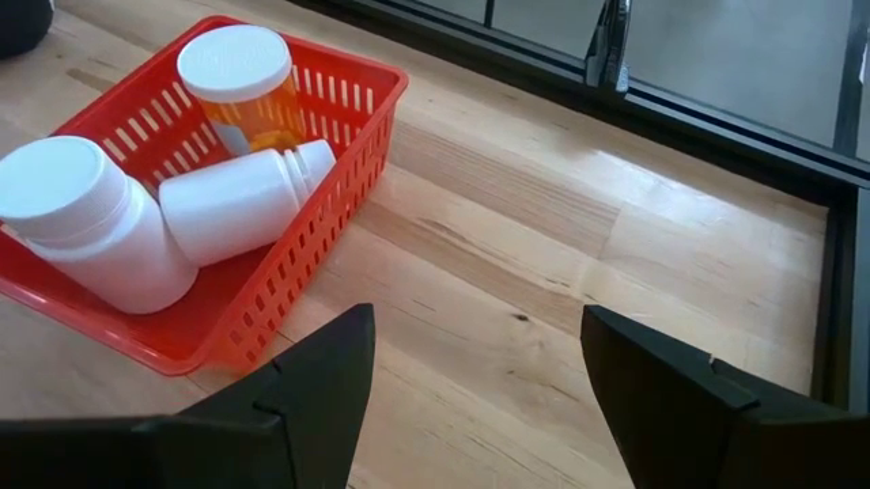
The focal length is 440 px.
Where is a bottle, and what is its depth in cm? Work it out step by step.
Position in the image: (79, 211)
Edge pixels: (56, 266), (135, 181)
Size in pixels = √((135 − 56)² + (266 − 181)²) = 116 px
Actual size ≈ 3.8 cm
Depth = focal length × actual size / size in pixels = 440 × 3.8 / 116 = 14.4 cm
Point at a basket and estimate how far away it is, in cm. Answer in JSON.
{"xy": [143, 121], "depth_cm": 19.5}
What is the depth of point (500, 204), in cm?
23.4
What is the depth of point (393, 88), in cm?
20.1
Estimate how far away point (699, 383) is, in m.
0.065
